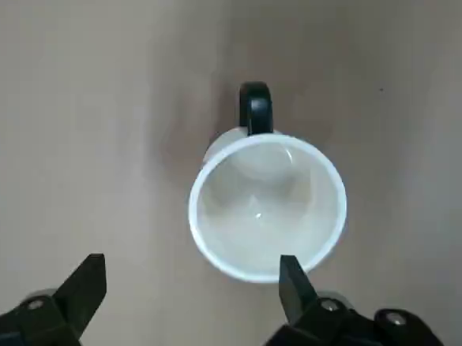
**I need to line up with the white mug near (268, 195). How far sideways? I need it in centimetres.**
right 5.4 centimetres

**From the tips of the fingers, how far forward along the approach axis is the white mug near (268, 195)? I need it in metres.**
0.102 metres

